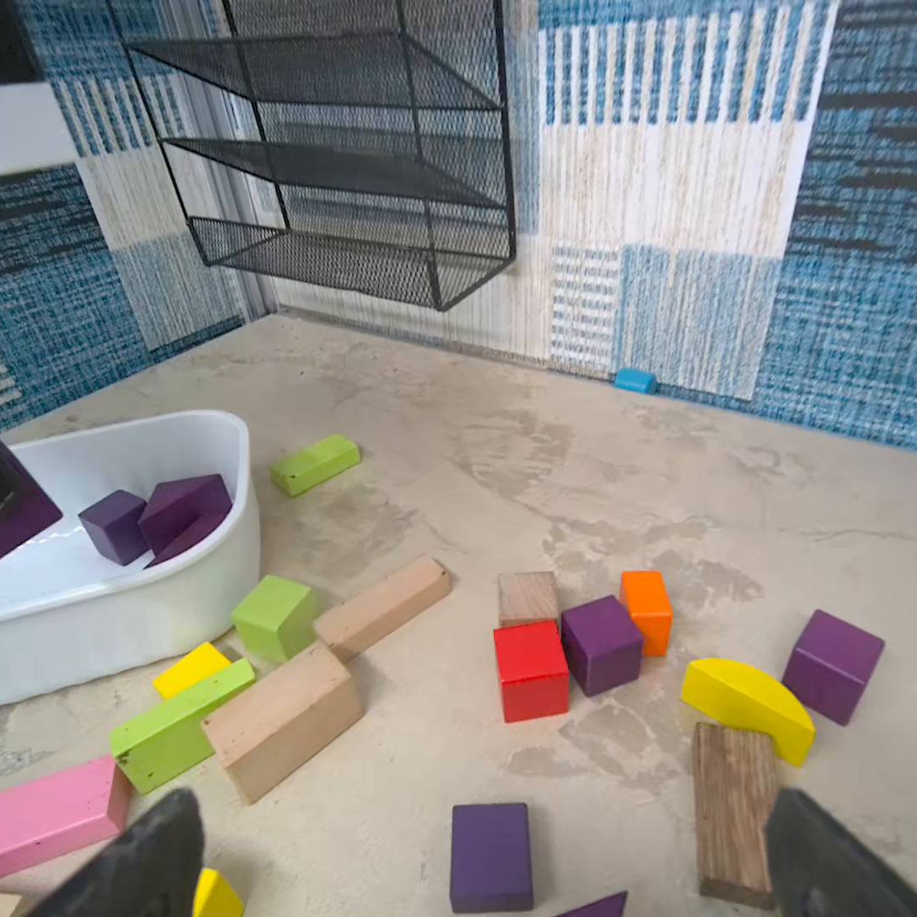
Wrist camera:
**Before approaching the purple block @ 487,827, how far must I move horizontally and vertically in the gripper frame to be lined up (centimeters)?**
0.1 cm left, 11.2 cm down

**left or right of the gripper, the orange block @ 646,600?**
Right

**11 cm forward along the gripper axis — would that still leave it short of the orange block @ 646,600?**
Yes

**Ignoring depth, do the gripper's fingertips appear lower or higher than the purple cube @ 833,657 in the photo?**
Lower

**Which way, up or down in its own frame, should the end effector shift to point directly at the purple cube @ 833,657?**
Down

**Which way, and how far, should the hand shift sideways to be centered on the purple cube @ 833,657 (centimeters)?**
14.9 cm right

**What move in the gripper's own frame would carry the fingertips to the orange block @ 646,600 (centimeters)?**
7.6 cm right, 7.7 cm down, 17.2 cm forward

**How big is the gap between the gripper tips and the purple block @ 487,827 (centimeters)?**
Approx. 14.0 cm

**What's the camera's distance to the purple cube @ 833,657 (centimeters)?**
Approx. 25.0 cm

